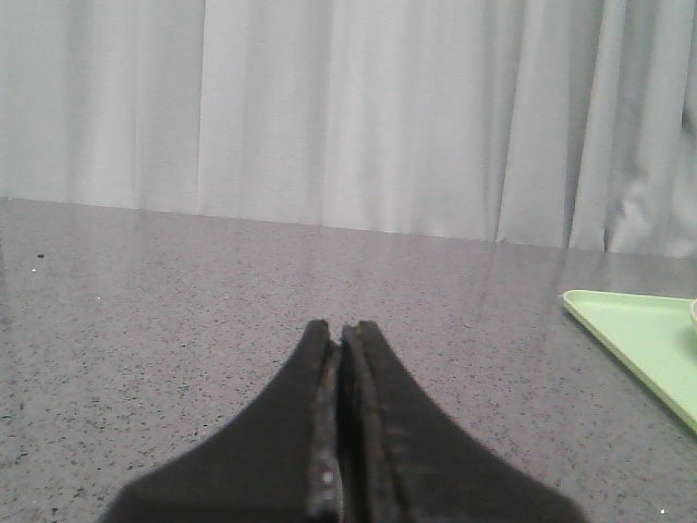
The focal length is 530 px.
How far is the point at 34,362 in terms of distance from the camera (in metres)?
0.343

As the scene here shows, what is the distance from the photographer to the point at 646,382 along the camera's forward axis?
37.7 cm

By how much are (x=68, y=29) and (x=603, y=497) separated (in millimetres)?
788

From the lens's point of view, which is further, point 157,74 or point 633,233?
point 633,233

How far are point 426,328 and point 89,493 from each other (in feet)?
0.920

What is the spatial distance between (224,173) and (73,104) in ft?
0.733

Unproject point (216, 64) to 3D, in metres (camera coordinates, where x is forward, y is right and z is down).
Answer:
(0.731, -0.182, -0.235)

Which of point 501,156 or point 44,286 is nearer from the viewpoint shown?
point 44,286

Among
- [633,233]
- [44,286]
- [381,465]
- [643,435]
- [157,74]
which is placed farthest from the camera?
[633,233]

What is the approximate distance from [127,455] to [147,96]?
0.588m

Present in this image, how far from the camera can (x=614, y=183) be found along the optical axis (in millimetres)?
788

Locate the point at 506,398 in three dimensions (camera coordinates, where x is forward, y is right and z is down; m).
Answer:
(0.351, 0.103, 0.105)

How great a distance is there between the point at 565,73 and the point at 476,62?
0.122 m

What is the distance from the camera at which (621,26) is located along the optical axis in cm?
72.0

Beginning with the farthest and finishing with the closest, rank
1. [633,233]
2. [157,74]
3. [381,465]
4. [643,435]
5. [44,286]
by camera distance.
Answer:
[633,233]
[157,74]
[44,286]
[643,435]
[381,465]

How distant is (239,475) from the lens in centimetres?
6.2

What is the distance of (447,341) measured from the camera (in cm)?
42.8

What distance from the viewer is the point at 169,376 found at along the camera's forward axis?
341 millimetres

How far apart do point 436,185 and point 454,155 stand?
50 millimetres

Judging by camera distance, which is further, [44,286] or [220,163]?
[220,163]

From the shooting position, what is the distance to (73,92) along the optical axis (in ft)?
2.427

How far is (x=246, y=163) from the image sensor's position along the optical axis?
2.517 feet

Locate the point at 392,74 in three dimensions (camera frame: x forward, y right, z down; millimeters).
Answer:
(738, 59, -224)
